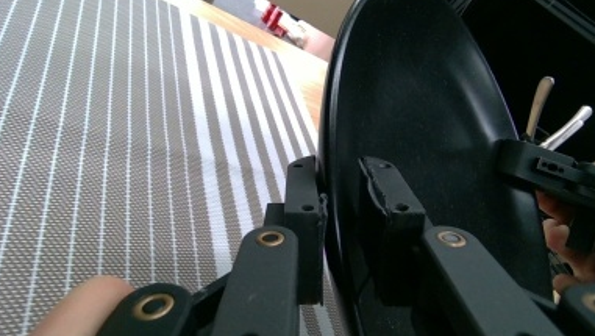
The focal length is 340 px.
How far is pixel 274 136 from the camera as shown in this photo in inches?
13.29

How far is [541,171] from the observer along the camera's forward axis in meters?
0.21

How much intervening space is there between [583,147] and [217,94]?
1.36 metres

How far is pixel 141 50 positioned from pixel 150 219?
17.0 cm

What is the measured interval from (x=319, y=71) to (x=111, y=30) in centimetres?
30.3

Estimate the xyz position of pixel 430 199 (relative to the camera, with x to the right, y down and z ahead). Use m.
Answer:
(0.074, 0.017, 0.185)

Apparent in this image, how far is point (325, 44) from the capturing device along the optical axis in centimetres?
230.0

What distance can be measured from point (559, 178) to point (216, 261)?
222mm

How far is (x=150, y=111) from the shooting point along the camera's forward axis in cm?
26.0

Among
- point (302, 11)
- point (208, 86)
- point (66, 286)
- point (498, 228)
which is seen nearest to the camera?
point (66, 286)

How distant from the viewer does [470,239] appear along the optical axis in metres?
0.07

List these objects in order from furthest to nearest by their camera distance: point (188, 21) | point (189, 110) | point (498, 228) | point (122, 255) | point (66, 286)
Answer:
point (188, 21)
point (189, 110)
point (498, 228)
point (122, 255)
point (66, 286)

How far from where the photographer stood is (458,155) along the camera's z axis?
20.9cm

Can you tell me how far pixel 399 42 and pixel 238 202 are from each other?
0.15 m

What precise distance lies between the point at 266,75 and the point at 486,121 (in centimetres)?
25.9

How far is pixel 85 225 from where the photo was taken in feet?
0.59

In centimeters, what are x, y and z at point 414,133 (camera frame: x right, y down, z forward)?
(6.6, -1.9, 18.9)

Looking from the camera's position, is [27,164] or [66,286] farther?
[27,164]

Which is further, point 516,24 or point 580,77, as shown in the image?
point 516,24

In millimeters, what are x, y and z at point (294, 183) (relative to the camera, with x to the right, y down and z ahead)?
(-1, 4, 91)

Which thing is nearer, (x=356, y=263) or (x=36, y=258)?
(x=356, y=263)

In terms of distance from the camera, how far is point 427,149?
0.19m

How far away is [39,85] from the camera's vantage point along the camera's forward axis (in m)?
0.22
